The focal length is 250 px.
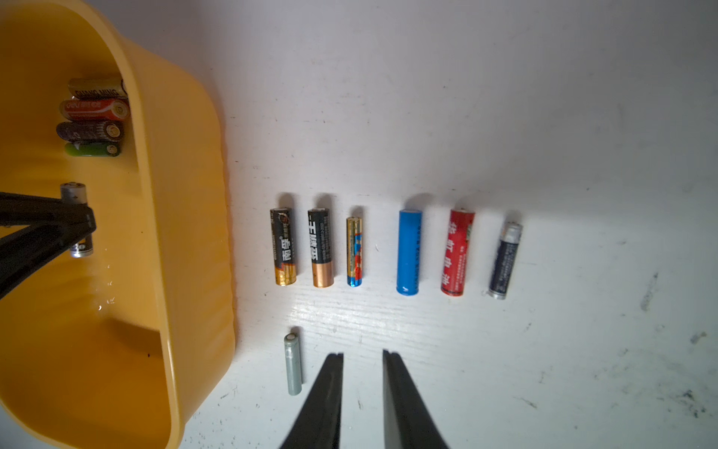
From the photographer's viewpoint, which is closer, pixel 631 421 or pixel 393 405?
pixel 393 405

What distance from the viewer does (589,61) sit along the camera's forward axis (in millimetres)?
126

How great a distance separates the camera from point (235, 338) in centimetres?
20.4

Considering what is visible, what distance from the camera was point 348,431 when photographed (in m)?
0.195

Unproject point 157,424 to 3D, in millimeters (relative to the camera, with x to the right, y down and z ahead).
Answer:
(-141, 132, 176)

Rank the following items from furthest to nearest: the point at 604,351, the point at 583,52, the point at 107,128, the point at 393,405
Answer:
the point at 107,128
the point at 604,351
the point at 583,52
the point at 393,405

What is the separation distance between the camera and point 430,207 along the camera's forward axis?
15.4 cm

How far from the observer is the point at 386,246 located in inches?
6.44

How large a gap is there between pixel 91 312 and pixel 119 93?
0.581 feet

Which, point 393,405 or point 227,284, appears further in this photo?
point 227,284

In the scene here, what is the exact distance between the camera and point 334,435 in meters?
0.073

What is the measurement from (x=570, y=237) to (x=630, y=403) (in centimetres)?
10.3

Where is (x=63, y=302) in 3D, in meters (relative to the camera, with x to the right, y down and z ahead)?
(-0.239, 0.060, 0.203)

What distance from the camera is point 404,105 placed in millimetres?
147

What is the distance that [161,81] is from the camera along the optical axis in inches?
4.76

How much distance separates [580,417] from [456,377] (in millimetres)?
75

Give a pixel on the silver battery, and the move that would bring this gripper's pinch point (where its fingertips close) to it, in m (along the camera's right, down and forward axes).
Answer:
[292, 363], offset (-0.048, 0.045, 0.089)

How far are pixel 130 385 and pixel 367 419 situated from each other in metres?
0.191
